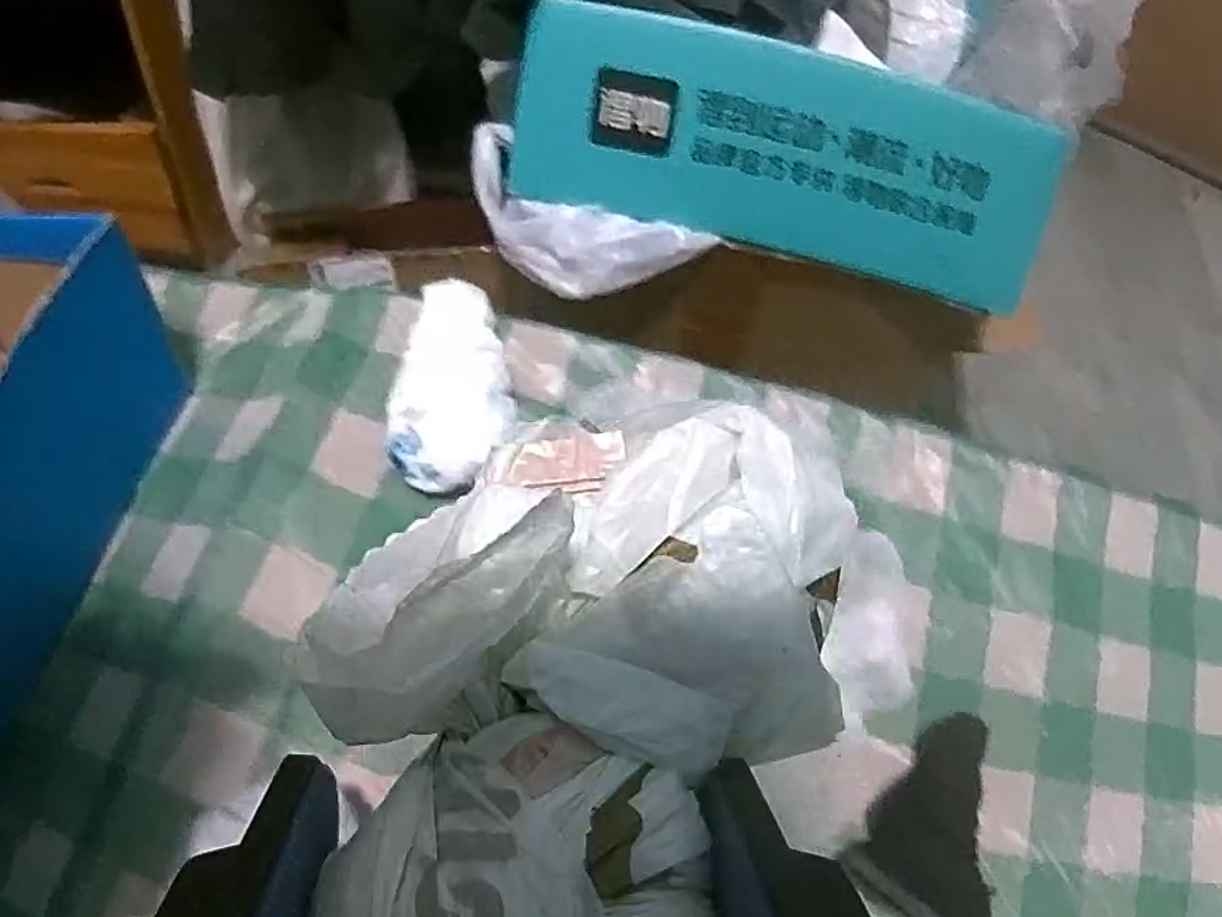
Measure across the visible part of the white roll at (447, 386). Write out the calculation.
Real size ~ 4.7 cm
Endpoints: (391, 386), (510, 386)
Size in pixels = 510 - 391 = 119 px
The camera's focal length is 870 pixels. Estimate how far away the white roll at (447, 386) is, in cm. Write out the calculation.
Depth = focal length * real size / size in pixels = 870 * 4.7 / 119 = 34.4 cm
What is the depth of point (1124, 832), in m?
0.288
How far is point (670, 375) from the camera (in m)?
0.373
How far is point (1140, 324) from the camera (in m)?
0.940
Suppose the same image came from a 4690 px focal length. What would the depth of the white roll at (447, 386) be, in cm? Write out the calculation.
Depth = focal length * real size / size in pixels = 4690 * 4.7 / 119 = 185.2 cm
